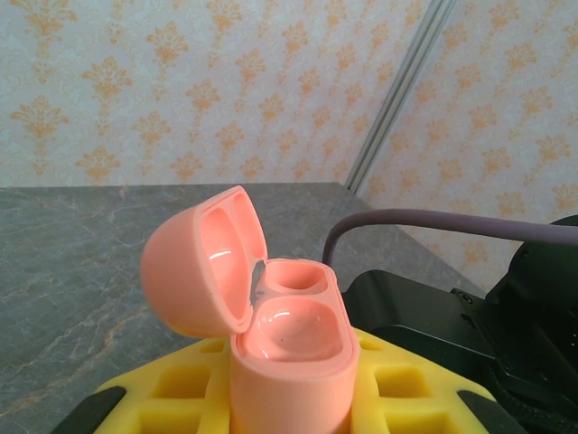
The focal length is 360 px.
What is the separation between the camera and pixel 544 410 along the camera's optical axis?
5.14 inches

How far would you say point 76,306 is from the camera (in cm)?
34.6

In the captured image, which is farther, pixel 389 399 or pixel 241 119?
pixel 241 119

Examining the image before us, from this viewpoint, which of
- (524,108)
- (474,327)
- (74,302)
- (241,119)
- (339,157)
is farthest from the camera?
(339,157)

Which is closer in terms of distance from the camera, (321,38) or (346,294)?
(346,294)

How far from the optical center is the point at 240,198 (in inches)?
3.76

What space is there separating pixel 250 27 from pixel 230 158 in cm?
22.6

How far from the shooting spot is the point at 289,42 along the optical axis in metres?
0.599

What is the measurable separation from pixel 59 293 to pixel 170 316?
360mm

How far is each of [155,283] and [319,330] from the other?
32 millimetres

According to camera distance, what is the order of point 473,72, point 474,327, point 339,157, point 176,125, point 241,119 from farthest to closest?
point 339,157 → point 473,72 → point 241,119 → point 176,125 → point 474,327

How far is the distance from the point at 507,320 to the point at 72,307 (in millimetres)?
361

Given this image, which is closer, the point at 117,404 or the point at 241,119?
the point at 117,404

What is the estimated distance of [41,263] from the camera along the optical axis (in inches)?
14.74

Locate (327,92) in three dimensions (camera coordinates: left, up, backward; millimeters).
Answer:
(-87, 255, -724)

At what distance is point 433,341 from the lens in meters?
0.129

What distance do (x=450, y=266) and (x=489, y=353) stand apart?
0.732 m

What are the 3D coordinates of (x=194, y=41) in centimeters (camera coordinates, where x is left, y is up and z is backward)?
(12.8, 25.1, -50.2)

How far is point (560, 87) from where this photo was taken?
2.082 feet

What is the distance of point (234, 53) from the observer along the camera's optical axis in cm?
55.1

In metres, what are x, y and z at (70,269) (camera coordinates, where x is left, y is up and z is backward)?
(0.232, -0.056, -0.382)

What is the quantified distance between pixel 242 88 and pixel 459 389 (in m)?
0.598

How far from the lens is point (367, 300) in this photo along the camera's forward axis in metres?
0.145
